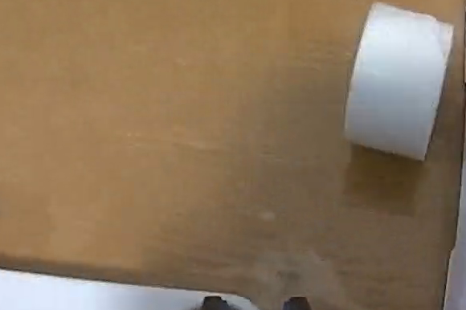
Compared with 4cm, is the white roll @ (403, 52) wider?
No
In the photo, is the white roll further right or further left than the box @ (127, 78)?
Right
